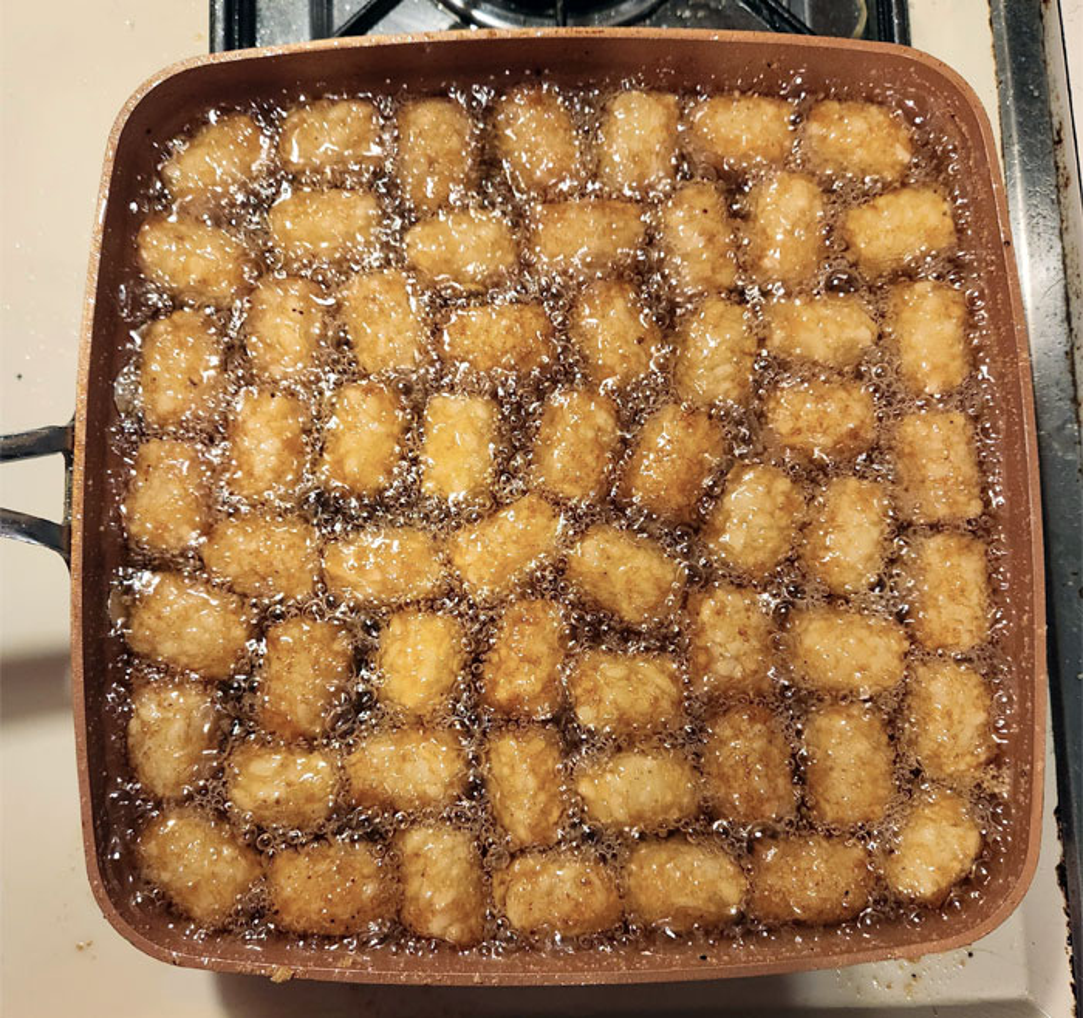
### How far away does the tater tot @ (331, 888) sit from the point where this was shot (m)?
0.308

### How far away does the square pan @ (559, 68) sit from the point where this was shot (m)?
0.320

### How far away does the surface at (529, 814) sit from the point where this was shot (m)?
0.311

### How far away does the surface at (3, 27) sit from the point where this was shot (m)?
0.368

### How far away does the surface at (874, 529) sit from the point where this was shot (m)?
0.321

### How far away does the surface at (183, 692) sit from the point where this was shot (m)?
0.317

